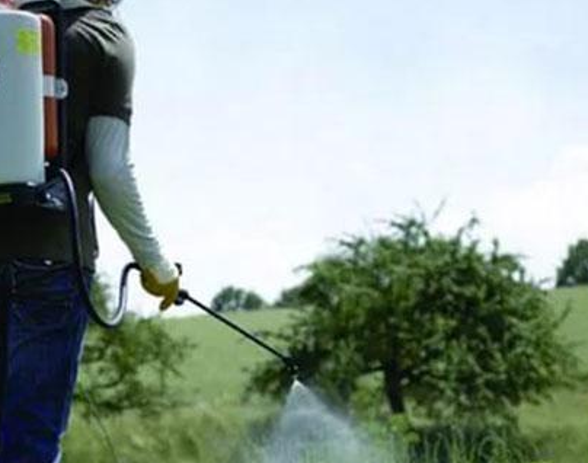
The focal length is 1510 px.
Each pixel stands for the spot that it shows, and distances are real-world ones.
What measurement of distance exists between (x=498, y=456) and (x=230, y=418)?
5.52m

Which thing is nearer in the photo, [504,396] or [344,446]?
[344,446]

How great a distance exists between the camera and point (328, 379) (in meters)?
15.6

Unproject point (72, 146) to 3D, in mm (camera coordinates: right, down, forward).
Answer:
(-667, -256, 4528)

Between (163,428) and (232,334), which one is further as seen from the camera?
(232,334)

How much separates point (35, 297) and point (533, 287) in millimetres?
12553

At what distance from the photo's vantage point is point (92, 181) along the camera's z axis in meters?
4.47

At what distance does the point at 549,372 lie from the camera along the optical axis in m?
16.1

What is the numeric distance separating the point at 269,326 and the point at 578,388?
1192cm

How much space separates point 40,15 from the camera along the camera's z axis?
440 centimetres

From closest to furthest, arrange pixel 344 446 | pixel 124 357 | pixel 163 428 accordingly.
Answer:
pixel 344 446, pixel 163 428, pixel 124 357

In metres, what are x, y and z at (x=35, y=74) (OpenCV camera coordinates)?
(-0.74, -0.45, 4.31)

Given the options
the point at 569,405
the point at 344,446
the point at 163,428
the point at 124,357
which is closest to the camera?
the point at 344,446

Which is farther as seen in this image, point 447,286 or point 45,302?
point 447,286

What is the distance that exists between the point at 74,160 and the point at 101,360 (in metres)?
9.79

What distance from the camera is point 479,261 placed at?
16.3m

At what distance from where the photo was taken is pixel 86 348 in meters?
14.3

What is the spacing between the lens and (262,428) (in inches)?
467

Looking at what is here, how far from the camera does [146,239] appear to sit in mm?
4602

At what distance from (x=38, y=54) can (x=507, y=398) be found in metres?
12.3

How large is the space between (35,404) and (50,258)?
42 cm

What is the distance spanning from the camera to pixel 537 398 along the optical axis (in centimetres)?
1632

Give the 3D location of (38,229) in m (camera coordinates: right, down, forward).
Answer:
(-0.74, -0.01, 4.36)
